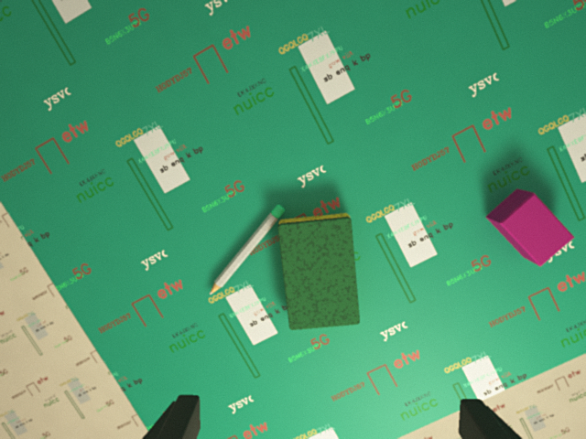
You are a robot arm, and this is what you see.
how much further does the gripper need to advance to be level with the sponge located at (319, 271)
Give it in millimetres. Format: JSON
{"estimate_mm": 248}
In camera terms, does the TCP go up or down to point at the block located at (529, 226)? Format: JSON
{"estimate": "up"}
Should you shift left or right to be lined up with point (157, 268)? Format: JSON
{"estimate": "left"}
How far ahead of the fingertips is the block located at (529, 226), measured along the gripper's pointing direction in millimetres? Format: JSON
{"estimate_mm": 235}
Left or right of the gripper: the pencil located at (248, 248)? Format: JSON
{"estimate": "left"}
Is point (378, 155) leftwards compared to the claw? Format: JSON
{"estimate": false}
State whether point (272, 283) appears left or right of the gripper. Format: JSON
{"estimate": "left"}
How far is the pencil located at (248, 248) in front of your fingers, counting only the direction they point in millimetres? Format: JSON
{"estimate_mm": 264}
